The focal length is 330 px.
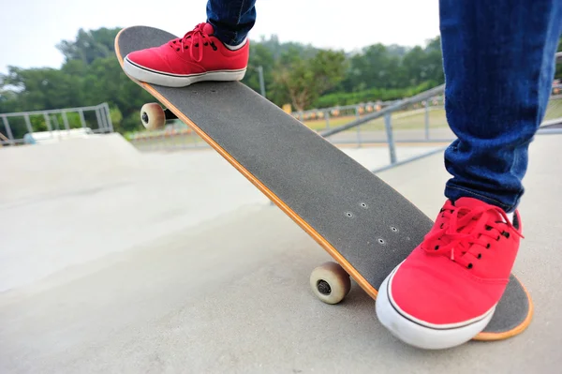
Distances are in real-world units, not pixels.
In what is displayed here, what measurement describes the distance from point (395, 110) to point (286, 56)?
43.6 metres

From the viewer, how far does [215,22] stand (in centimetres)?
133

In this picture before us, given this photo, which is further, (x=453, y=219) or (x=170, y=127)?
(x=170, y=127)

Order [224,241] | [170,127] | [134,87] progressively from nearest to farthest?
[224,241] < [170,127] < [134,87]

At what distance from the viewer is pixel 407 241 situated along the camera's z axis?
37.5 inches

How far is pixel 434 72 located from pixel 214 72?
128ft

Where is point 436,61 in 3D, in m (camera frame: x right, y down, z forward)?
(16.22, -13.05, 34.19)

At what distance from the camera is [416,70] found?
36.7 metres

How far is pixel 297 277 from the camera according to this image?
1126mm

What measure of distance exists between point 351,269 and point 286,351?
25 centimetres

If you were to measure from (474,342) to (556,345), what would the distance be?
0.49ft

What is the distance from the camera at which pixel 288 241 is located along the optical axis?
62.5 inches

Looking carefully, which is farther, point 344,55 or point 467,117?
point 344,55

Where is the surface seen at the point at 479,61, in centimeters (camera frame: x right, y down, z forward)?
(38, -24, 63)

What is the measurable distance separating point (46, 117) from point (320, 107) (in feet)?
109

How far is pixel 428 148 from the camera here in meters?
5.54

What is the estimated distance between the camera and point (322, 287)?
36.9 inches

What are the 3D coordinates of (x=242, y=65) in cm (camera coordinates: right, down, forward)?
(-18, -57, 155)

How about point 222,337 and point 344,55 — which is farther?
point 344,55

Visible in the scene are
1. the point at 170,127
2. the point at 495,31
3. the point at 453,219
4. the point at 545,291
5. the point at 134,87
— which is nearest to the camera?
the point at 495,31

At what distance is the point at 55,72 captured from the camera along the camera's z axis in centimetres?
3444

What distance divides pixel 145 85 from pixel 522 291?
1.45 metres

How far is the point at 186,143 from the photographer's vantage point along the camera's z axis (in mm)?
13531
